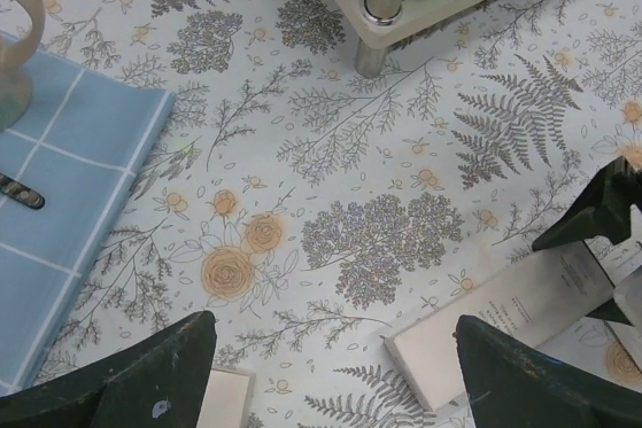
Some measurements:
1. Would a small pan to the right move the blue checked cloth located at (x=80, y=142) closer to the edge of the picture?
Yes
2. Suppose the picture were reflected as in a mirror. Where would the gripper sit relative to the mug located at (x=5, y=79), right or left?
Left
